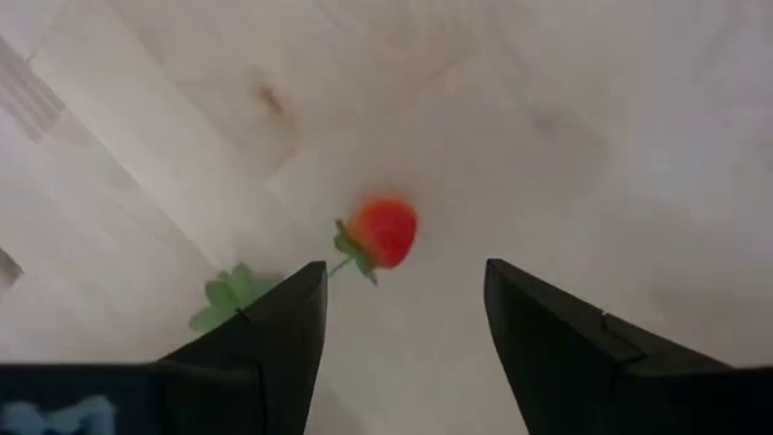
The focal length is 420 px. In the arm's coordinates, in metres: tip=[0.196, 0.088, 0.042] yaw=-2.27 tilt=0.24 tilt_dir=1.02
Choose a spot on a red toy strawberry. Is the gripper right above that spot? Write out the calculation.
Red toy strawberry: pixel (376, 240)
Spot straight below the gripper: (424, 204)
Gap right in the picture: about -0.017 m
Gap up in the picture: about -0.016 m
Picture right, in the arm's axes = (cos(yaw), sin(yaw)) = (cos(-2.27), sin(-2.27)) = (-0.644, -0.765)
Picture up, in the arm's axes = (-sin(yaw), cos(yaw)) = (0.765, -0.644)
Move = gap right * picture right + gap up * picture up = -0.017 * (-0.644, -0.765) + (-0.016) * (0.765, -0.644) = (-0.001, 0.023) m
Goal = tip + move = (0.196, 0.088) + (-0.001, 0.023) = (0.195, 0.111) m
Distance to move = sqrt((-0.001)^2 + 0.023^2) = 0.023 m
Lined up (within 0.02 m)? 0.023 >= 0.02, so no
